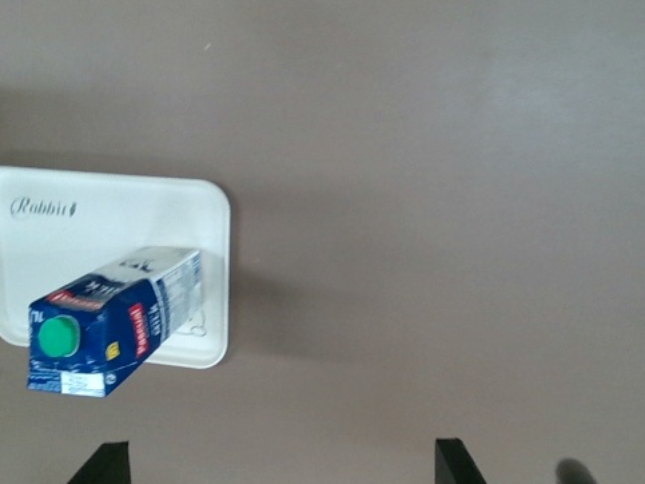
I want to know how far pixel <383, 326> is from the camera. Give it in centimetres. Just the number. 56.6
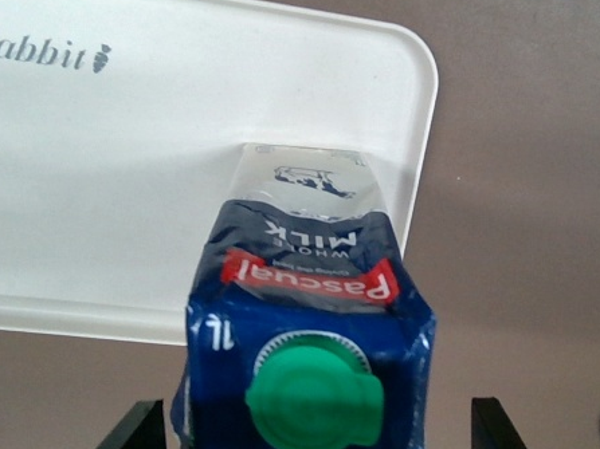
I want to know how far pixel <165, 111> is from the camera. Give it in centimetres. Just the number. 31.0
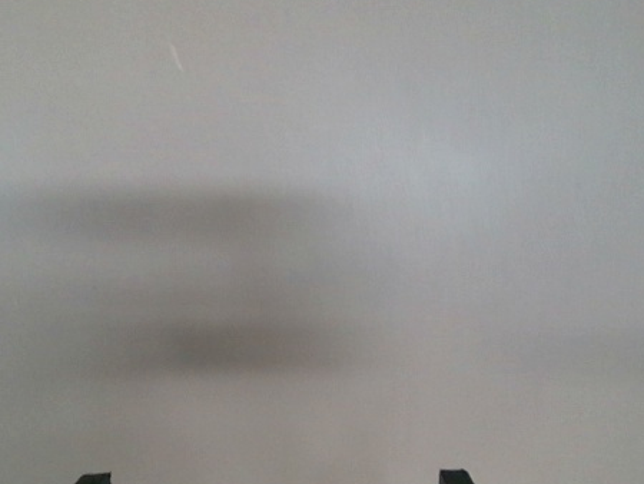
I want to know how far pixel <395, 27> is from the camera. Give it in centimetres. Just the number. 35.2
